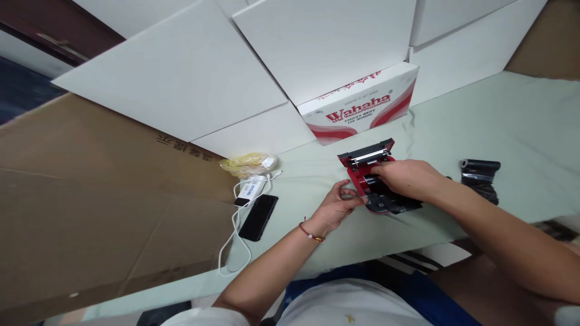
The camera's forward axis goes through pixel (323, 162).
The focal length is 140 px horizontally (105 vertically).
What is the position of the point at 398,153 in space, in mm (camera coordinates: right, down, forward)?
(229, -38, 438)

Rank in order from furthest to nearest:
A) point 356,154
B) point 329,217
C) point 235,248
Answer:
1. point 235,248
2. point 356,154
3. point 329,217

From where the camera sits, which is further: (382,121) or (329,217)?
(382,121)

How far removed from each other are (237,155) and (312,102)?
37.5cm

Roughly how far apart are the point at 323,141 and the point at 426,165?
1.178 ft

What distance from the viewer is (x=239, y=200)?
491 mm

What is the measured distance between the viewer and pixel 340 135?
0.52m

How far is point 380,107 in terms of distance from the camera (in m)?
0.44

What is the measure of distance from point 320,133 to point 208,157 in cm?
40.1

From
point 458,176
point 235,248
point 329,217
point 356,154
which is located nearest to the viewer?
point 329,217

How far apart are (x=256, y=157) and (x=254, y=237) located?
13.40 inches

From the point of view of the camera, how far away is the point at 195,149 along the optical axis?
0.47 m

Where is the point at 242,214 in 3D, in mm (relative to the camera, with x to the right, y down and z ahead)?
(-273, 229, 481)

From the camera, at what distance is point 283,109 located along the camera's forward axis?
0.42m

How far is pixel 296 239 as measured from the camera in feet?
0.85

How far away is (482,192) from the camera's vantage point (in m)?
0.31

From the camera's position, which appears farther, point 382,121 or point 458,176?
point 382,121

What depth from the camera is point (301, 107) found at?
1.362 feet

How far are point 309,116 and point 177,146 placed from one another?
39.5 centimetres

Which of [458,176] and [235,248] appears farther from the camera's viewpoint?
[235,248]

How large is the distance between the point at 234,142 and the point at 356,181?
0.45 meters

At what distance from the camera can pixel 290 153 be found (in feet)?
1.95

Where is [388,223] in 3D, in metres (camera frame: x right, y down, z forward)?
(0.150, 0.185, 0.331)
